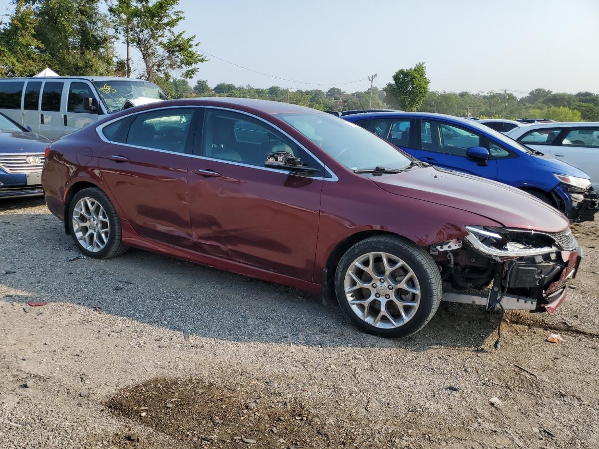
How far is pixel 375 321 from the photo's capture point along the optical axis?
3793 mm

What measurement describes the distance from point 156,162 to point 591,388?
391cm

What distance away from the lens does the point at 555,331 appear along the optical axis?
4085 mm

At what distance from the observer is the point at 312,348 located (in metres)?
3.63

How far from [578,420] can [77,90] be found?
10.7m

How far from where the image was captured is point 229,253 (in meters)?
4.38

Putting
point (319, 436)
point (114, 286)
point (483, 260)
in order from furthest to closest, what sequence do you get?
point (114, 286) > point (483, 260) > point (319, 436)

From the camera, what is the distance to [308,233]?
13.0 ft

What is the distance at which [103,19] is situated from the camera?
32.7 meters

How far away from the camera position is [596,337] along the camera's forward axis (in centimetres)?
399

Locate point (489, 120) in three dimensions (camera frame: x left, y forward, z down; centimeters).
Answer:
(-664, 1744, -362)

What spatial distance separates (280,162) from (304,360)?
1.56 m

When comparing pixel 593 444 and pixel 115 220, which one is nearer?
pixel 593 444

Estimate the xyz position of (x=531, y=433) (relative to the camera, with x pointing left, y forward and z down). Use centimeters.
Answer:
(-129, 277, 116)

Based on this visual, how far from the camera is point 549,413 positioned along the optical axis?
2961 mm

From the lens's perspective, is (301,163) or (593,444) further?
(301,163)

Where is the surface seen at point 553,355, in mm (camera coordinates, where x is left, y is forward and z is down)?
(-1869, 3681, 964)

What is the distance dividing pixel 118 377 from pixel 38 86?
10060 millimetres

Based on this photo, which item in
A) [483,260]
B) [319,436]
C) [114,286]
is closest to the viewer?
[319,436]

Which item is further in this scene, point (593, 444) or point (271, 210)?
point (271, 210)

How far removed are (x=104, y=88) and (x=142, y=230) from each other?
22.2ft

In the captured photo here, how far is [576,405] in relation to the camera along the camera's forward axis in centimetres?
304

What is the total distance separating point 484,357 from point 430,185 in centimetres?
137
